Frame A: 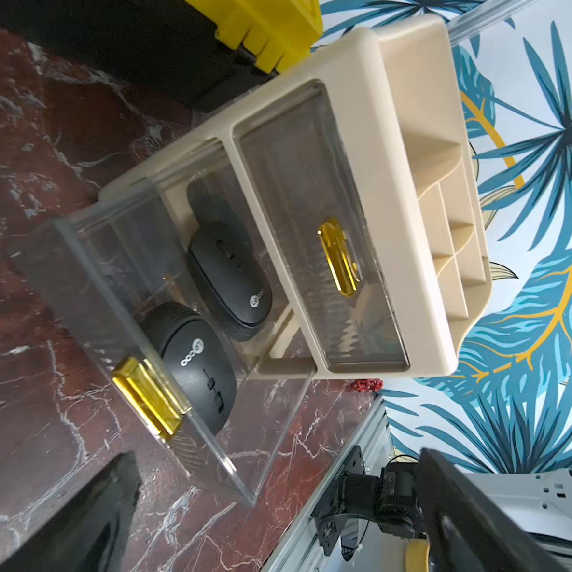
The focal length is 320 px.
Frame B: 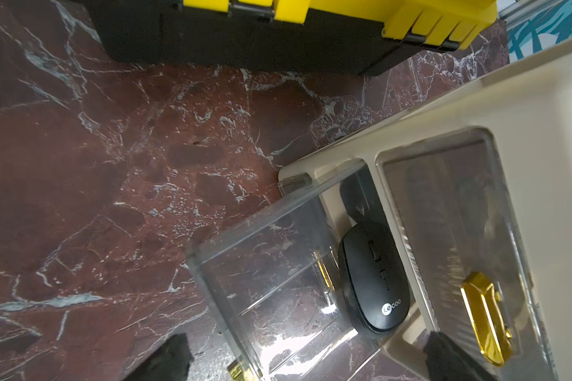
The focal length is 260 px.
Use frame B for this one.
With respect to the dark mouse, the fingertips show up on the left side of the frame.
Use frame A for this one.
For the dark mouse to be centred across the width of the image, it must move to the right.
